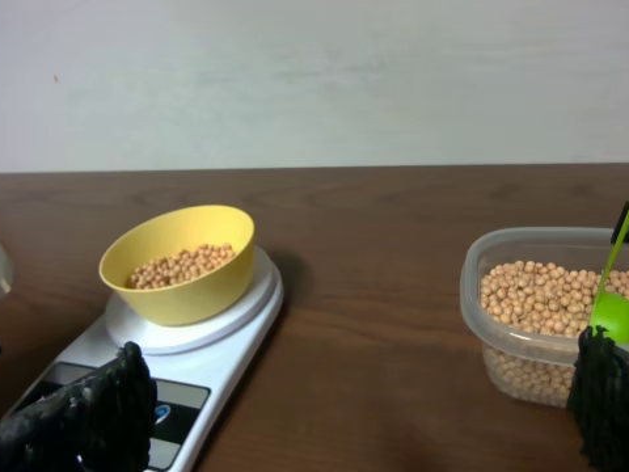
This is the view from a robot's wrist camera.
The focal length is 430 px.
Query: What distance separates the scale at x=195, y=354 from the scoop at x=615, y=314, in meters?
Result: 0.279 m
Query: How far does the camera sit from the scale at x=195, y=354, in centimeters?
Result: 31.1 cm
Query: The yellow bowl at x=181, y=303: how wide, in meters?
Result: 0.115 m
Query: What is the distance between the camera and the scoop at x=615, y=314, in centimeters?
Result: 24.4 cm
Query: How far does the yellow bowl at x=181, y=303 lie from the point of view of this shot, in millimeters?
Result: 297 mm
